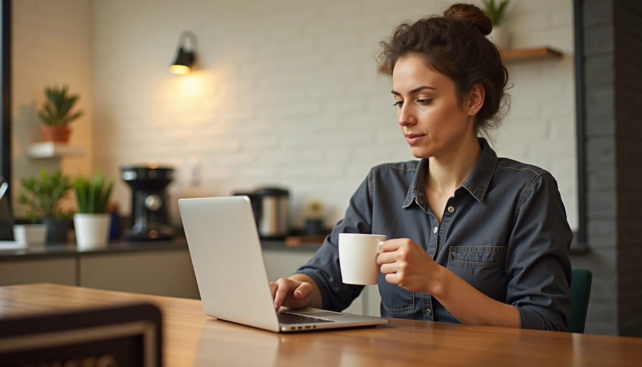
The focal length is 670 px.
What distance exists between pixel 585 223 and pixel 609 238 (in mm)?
110

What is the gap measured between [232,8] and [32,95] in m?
1.34

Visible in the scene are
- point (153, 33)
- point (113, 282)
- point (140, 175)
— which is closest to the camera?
point (113, 282)

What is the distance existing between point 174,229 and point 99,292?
2.40m

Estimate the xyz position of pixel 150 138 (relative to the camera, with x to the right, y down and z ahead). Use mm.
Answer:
(-1065, -281, 4188)

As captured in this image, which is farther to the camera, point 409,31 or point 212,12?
point 212,12

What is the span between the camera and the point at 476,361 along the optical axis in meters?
0.86

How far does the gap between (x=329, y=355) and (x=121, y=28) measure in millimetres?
3865

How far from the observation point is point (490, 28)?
1604 millimetres

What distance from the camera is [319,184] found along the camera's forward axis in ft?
11.5

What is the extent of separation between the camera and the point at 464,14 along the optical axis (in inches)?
62.2

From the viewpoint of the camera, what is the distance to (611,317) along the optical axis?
2.49 m

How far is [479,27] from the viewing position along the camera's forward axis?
1592 mm

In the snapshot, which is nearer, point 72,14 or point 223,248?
point 223,248

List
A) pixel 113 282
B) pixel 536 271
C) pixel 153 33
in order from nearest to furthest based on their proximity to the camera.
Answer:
pixel 536 271
pixel 113 282
pixel 153 33

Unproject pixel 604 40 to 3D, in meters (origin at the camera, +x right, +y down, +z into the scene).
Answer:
(1.10, -0.55, 2.59)

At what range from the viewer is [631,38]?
2.75 m

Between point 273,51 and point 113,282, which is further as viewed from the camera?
point 273,51

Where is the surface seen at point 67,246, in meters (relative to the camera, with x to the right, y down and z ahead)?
(-1.18, 0.29, 3.13)

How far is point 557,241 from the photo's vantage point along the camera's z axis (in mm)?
1364

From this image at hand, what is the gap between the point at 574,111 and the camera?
2721mm

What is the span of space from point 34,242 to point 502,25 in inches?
93.2

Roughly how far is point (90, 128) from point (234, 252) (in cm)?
366
